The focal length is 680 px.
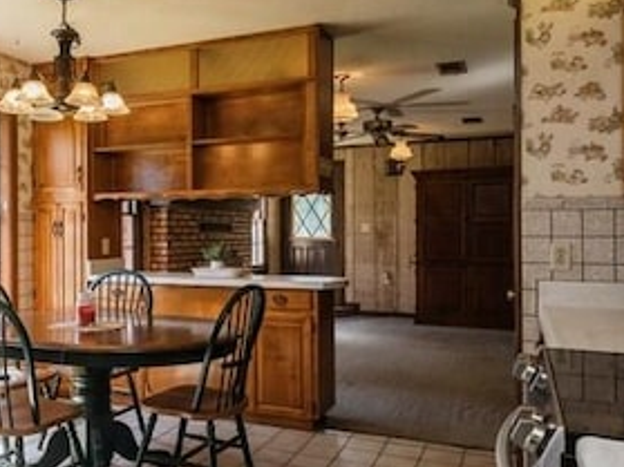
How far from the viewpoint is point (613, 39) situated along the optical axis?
300 centimetres

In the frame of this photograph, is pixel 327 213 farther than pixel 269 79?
Yes

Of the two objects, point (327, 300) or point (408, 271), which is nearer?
point (327, 300)

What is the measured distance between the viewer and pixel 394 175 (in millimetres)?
8648

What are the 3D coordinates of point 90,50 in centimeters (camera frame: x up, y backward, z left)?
(128, -454, 154)

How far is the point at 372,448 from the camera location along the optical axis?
12.4 ft

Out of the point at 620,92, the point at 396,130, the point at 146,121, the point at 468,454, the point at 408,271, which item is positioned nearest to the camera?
the point at 620,92

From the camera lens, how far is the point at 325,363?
4.20 metres

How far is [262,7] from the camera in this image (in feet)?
12.5

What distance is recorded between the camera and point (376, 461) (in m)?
3.57

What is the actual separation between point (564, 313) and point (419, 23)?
7.17 ft

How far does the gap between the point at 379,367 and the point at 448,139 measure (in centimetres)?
410

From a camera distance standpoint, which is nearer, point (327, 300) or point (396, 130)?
point (327, 300)

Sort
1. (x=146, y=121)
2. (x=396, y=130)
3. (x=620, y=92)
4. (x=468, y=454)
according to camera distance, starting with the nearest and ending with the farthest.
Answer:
(x=620, y=92), (x=468, y=454), (x=146, y=121), (x=396, y=130)

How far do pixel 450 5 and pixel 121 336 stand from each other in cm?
258

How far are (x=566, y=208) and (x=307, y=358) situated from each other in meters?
1.67

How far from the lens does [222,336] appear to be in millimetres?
3066

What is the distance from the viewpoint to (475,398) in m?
4.99

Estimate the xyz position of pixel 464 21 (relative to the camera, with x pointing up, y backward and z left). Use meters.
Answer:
(1.27, -4.31, -0.87)

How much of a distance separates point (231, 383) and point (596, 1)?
2185 millimetres

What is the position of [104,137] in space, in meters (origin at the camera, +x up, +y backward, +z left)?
(0.69, -4.70, 1.50)

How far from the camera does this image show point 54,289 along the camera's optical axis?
182 inches

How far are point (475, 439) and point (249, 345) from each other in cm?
162
